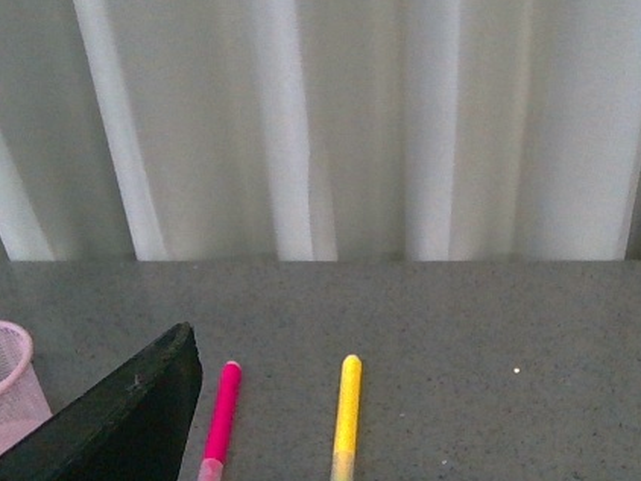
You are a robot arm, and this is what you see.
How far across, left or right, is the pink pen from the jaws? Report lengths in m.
Left by 0.129 m
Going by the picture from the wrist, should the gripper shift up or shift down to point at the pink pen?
Down
